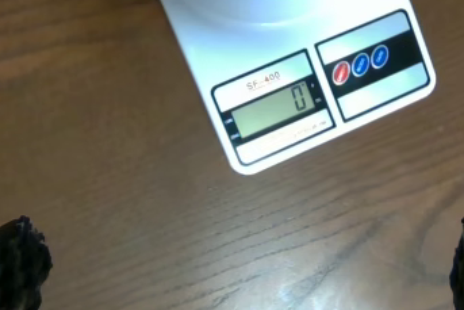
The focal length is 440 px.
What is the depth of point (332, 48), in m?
0.29
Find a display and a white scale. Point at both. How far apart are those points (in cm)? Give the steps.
Display: pixel (284, 103), depth: about 28.5 cm
White scale: pixel (309, 60), depth: about 28.7 cm
Difference in the image plane: about 3.2 cm
Depth difference = 28.7 - 28.5 = 0.2 cm
Straight-line distance = sqrt(difference in the image plane^2 + depth difference^2) = sqrt(3.2^2 + 0.2^2) = 3.2 cm
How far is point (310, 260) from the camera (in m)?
0.30
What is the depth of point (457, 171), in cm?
31.3
